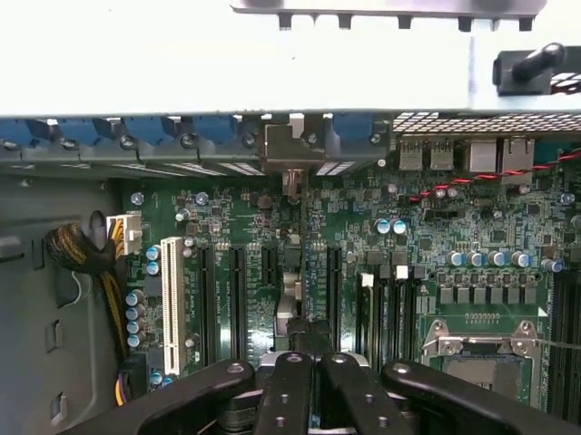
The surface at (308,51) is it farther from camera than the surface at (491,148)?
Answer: No
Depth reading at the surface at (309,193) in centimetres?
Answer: 22.7 centimeters
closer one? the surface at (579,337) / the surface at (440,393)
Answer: The surface at (440,393)
